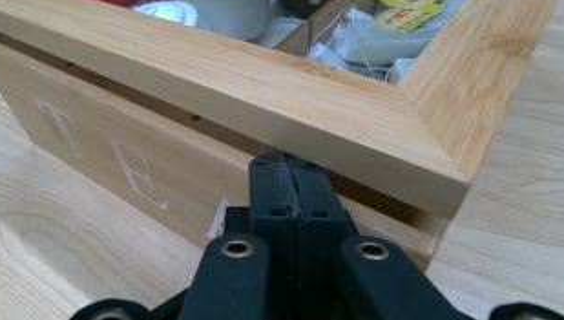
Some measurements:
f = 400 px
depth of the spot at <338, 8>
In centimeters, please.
roughly 18 centimeters
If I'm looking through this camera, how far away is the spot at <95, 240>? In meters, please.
roughly 0.18 meters
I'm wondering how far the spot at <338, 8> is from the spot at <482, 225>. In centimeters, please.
roughly 12 centimeters
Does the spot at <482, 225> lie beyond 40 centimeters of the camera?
no
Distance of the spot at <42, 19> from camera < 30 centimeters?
yes
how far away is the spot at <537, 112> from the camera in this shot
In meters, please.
roughly 0.24 meters
